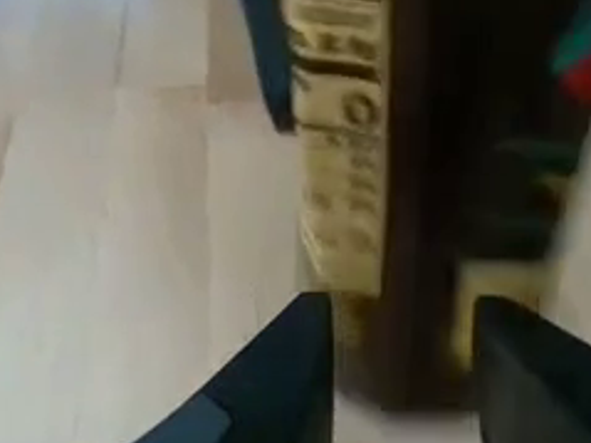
### Report the point-to-point distance between the jar located at column 438, row 60 and pixel column 142, row 392. Measure in centimetres. Format: JSON
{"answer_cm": 22.5}

### Please tell me the depth of the jar located at column 438, row 60 as seen from the camera. Measure in centimetres. Format: JSON
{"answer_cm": 8.9}

### What's the depth to pixel column 201, row 38? Measure in centimetres. Format: JSON
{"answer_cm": 43.6}

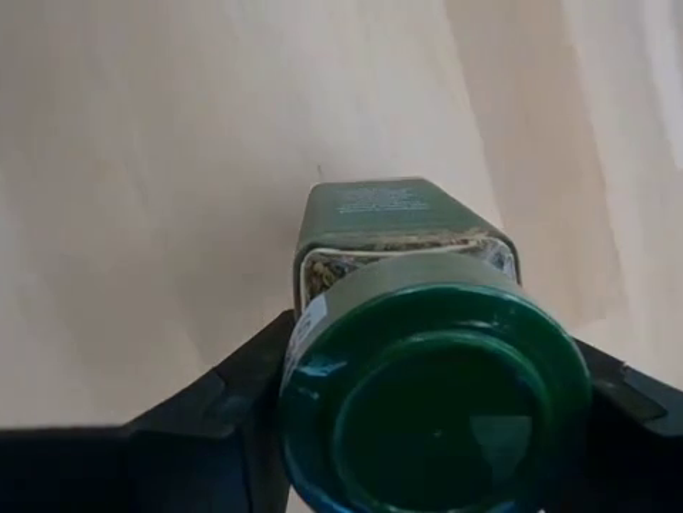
### Report the point-to-point distance between pixel column 518, row 166 and the green-lidded jar located at column 413, row 342. Measure in centimetres. Format: JSON
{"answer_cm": 15.9}

### Please tell me the depth of the green-lidded jar located at column 413, row 342 as seen from the camera. Measure in centimetres. Format: JSON
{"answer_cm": 6.2}

### What's the depth to pixel column 397, row 117? Measure in centimetres. Format: JSON
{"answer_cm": 19.1}

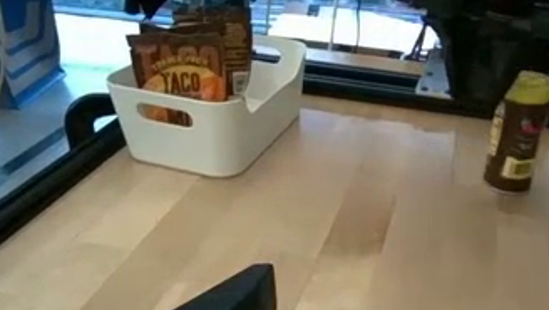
### Report the point-to-point distance between pixel column 397, row 180 and the yellow-lidded jar located at column 519, row 134. Measure in centimetres. Format: JSON
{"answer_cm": 12.5}

### Please tell me the depth of the yellow-lidded jar located at column 519, row 134 as seen from the camera. Measure in centimetres. Format: JSON
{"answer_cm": 46.0}

### What's the depth to pixel column 266, row 217? Measure in centimetres. Format: JSON
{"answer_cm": 48.0}

